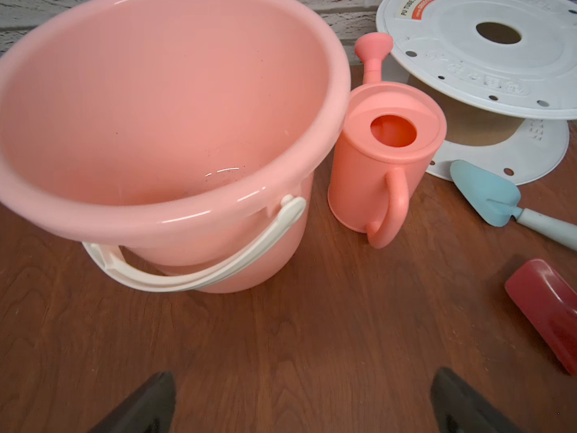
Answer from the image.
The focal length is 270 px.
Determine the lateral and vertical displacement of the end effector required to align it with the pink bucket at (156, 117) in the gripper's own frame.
14.0 cm left, then 5.9 cm up.
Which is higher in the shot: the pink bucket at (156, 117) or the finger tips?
The pink bucket at (156, 117).
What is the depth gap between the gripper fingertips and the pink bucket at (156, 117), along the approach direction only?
About 21.0 cm.
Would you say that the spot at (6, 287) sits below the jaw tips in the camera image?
No.
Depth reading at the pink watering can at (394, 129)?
About 24.7 cm.
